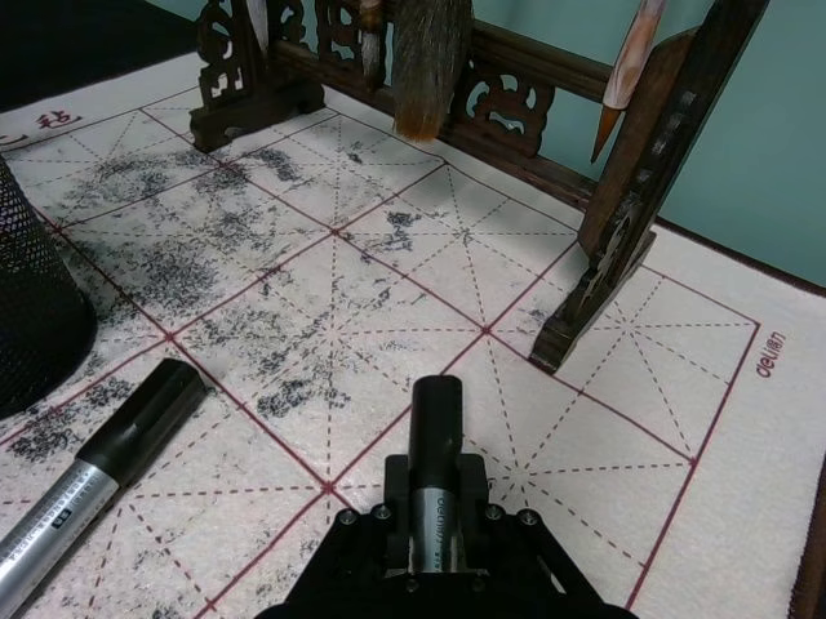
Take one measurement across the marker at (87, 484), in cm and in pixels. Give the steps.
Physical span ~ 1.7 cm
Edge pixels: (69, 468), (108, 502)
Apparent span = sqrt((108 - 69)**2 + (502 - 468)**2) = 52 px
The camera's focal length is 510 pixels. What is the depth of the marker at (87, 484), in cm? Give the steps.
Depth = focal length * physical span / apparent span = 510 * 1.7 / 52 = 16.7 cm
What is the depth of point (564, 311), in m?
0.215
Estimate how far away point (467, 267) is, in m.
0.266
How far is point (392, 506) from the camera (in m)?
0.141
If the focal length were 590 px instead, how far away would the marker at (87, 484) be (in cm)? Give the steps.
Depth = focal length * physical span / apparent span = 590 * 1.7 / 52 = 19.3 cm
